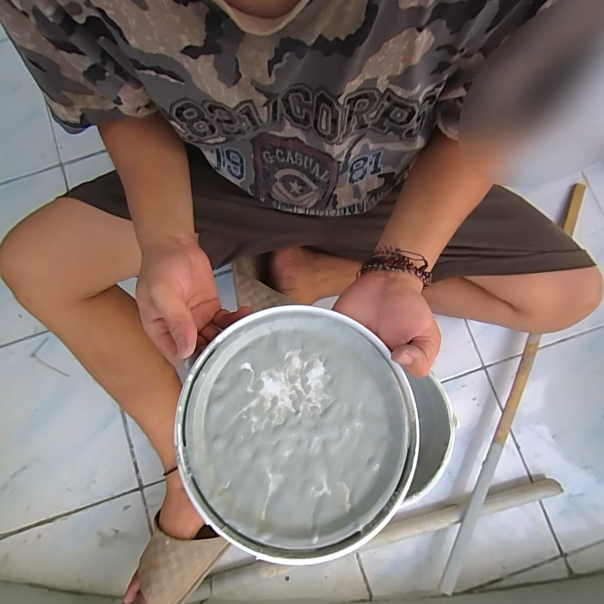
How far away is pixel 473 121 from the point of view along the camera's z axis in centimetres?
29.0

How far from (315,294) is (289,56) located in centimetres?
33.0

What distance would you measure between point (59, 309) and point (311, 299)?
33.5 cm

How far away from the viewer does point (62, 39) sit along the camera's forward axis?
0.796ft

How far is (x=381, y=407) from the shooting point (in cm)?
25.6

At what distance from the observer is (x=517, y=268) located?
0.425 m

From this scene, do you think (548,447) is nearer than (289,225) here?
No

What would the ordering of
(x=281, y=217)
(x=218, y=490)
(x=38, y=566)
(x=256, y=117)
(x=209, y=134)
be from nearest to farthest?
(x=218, y=490), (x=256, y=117), (x=209, y=134), (x=281, y=217), (x=38, y=566)

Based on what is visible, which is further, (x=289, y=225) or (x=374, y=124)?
(x=289, y=225)

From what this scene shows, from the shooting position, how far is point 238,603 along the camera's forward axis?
0.496 m

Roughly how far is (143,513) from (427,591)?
1.507 ft

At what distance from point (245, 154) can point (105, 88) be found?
0.134 metres

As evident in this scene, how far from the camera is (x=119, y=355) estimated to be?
1.428 ft

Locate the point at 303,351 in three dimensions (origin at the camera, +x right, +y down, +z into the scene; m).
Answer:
(0.002, 0.042, 0.275)

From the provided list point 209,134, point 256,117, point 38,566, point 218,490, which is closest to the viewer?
point 218,490

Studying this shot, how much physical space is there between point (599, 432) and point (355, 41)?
0.675 meters

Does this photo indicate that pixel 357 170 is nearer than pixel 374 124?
No

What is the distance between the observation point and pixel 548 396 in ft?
1.809

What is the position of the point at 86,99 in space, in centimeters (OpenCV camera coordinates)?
(-20.8, -19.5, 31.4)

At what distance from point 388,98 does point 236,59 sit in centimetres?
11.7

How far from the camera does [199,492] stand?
217mm

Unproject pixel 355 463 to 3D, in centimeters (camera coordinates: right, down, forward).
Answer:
(3.9, 11.9, 24.0)

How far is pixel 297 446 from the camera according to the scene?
0.241 meters
